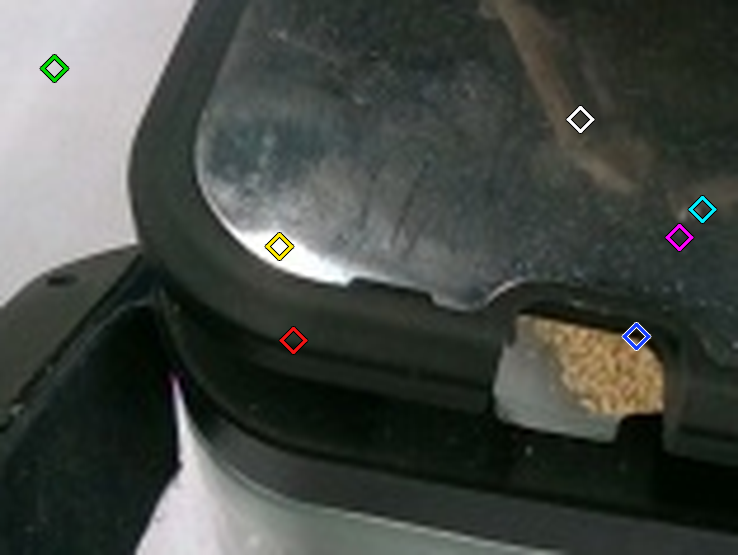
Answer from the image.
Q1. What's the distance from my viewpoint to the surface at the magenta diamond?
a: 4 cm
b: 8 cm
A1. b

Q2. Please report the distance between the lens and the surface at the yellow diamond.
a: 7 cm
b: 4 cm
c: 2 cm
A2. a

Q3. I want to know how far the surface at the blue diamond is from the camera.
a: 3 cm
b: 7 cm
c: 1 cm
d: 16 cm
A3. b

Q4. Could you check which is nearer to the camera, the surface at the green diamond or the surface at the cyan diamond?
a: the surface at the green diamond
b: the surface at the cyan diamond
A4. b

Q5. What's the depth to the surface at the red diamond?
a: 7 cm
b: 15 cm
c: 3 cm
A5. a

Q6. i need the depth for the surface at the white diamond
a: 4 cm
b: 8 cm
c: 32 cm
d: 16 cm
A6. b

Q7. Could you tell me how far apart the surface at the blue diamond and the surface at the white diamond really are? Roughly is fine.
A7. 2 cm

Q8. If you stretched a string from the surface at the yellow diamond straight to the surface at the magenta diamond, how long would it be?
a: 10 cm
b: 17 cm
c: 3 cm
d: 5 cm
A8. c

